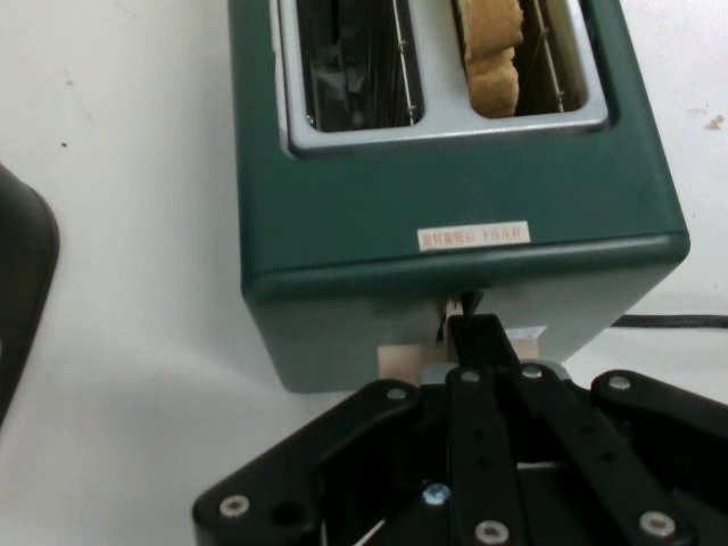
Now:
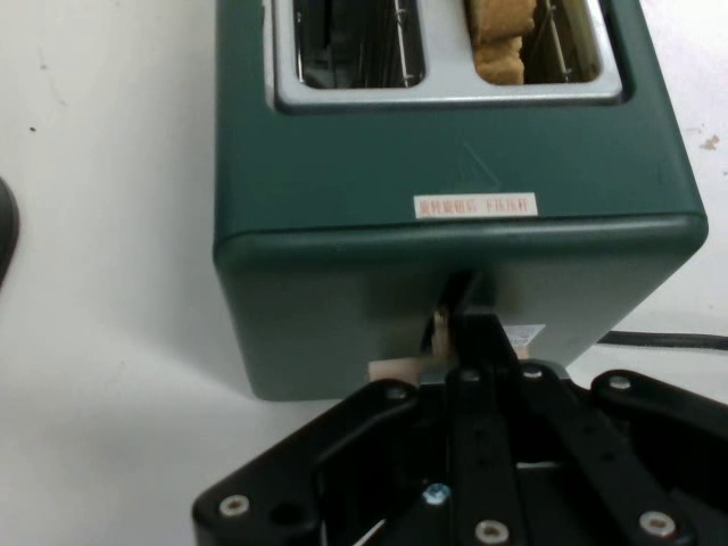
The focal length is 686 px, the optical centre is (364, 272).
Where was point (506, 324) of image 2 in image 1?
[508, 328]
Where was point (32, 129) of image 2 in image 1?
[63, 144]
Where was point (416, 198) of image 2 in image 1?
[420, 231]
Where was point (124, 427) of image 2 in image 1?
[168, 422]
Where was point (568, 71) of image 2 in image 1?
[561, 92]
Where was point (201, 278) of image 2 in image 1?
[230, 280]
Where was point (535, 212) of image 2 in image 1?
[527, 239]
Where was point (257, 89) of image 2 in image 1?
[273, 135]
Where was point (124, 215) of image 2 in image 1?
[155, 224]
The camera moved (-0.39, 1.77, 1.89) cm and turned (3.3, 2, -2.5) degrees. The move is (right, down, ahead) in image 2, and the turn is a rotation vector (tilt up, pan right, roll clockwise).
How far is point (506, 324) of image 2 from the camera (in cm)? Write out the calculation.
Match in image 1: (508, 328)
Lens distortion: small
Without the rotation = (508, 328) rotated by (-3.3, -2, 2.5) degrees = (481, 373)
Disparity in y = 373 - 324 = 49 px
Pixels from centre = 373 - 272 = 101 px
Depth = (focal length * move down - pixels from centre * move ahead) / disparity = (686 * 1.77 - 101 * 1.89) / 49 = (1214.22 - 190.89) / 49 = 1023.33 / 49 = 20.9 cm
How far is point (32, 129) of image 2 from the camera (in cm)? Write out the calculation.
Match in image 1: (63, 144)
Lens distortion: small
Without the rotation = (63, 144) rotated by (-3.3, -2, 2.5) degrees = (42, 169)
Disparity in y = 169 - 129 = 40 px
Pixels from centre = 169 - 272 = -103 px
Depth = (focal length * move down - pixels from centre * move ahead) / disparity = (686 * 1.77 - (-103) * 1.89) / 40 = (1214.22 - (-194.67)) / 40 = 1408.89 / 40 = 35.2 cm
